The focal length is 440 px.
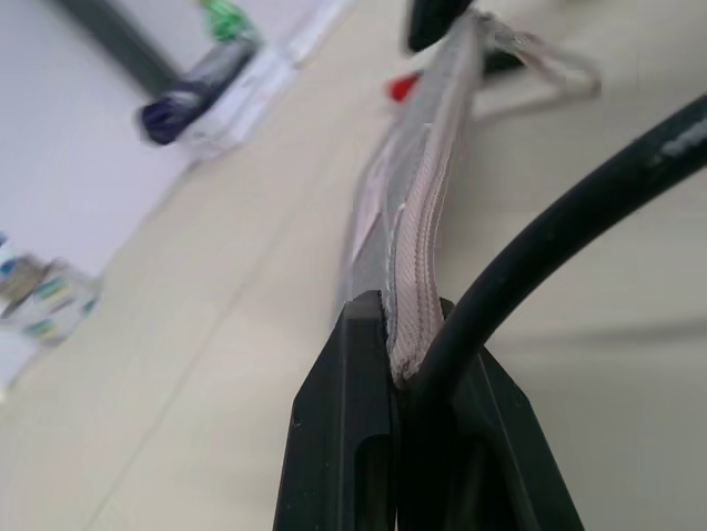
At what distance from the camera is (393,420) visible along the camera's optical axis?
0.061 meters

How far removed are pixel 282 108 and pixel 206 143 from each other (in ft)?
0.352

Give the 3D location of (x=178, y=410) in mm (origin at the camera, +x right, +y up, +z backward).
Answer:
(-109, -90, -268)

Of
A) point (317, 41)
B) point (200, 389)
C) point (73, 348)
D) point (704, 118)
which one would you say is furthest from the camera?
point (317, 41)

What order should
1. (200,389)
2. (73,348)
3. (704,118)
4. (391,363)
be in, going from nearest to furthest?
(704,118) → (391,363) → (200,389) → (73,348)

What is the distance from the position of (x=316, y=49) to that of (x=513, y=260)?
2.195 feet

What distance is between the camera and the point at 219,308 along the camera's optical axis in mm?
314

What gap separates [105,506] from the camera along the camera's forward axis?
25.1 cm

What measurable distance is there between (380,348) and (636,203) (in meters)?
0.040

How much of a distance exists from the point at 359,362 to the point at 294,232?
0.266 m

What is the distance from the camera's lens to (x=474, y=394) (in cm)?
6.3

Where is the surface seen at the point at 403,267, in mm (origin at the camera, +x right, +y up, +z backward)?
(9, 0, -80)

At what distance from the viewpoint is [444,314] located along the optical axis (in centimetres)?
7.3

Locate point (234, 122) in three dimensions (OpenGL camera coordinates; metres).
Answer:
(-0.148, 0.178, -0.542)

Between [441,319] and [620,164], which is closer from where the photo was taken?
[620,164]

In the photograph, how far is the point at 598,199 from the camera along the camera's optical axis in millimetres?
51

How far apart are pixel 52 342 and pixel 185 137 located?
288 mm

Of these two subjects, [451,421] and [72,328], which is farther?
[72,328]

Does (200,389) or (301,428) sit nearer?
(301,428)

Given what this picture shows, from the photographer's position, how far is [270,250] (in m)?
0.328

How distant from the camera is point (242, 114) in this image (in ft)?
1.809

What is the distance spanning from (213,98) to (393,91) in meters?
0.291

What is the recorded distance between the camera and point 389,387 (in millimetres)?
64
